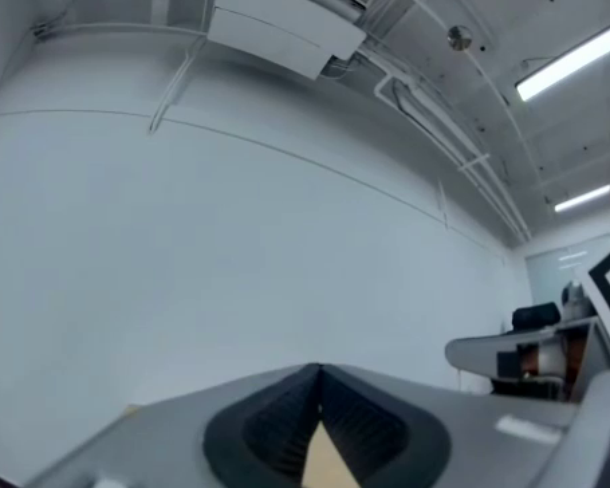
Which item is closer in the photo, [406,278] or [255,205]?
[255,205]

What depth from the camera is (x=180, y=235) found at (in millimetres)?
761

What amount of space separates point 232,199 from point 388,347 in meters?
1.185

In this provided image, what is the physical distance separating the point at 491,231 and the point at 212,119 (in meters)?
4.190

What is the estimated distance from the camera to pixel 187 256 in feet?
2.454

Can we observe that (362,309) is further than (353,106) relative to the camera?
No

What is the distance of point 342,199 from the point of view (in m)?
1.241

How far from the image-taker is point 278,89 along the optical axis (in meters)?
1.341

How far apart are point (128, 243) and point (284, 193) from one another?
756 mm

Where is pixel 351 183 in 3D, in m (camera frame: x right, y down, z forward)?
(0.313, -0.414, 1.331)

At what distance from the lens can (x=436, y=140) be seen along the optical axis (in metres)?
1.530

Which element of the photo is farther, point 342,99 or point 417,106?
point 342,99

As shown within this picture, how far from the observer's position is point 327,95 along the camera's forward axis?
159.6 cm

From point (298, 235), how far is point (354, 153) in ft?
2.907

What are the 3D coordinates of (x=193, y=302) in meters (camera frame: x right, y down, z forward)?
(-0.433, 0.219, 0.706)

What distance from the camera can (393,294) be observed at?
120.2cm

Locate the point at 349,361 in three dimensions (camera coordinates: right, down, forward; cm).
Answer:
(22.8, 59.9, 91.9)

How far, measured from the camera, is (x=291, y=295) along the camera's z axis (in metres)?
0.898

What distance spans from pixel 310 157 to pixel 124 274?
1.141 m

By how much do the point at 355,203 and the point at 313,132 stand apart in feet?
1.912

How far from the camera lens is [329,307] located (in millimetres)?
967

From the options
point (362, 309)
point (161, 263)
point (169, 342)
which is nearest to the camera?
point (169, 342)

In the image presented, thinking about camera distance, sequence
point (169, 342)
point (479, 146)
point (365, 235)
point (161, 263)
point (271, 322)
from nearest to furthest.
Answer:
point (169, 342)
point (161, 263)
point (271, 322)
point (365, 235)
point (479, 146)
